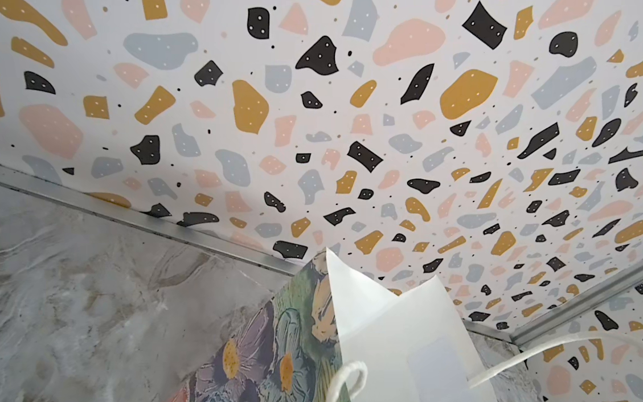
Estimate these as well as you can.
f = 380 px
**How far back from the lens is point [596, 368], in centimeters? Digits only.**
78.9

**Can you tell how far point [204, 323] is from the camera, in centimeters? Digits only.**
44.0

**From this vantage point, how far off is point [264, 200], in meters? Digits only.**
0.530

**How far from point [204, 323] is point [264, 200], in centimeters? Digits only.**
17.2

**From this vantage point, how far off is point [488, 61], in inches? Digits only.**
17.4

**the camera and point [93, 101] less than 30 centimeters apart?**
No

